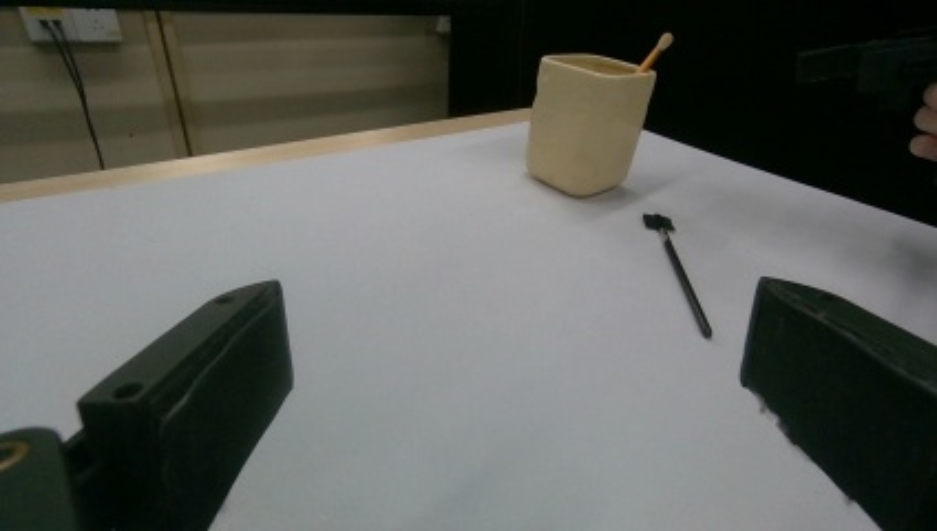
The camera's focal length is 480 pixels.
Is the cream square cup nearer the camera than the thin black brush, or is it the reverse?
the thin black brush
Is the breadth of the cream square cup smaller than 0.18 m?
yep
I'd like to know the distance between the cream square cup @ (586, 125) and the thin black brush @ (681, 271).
0.145 m
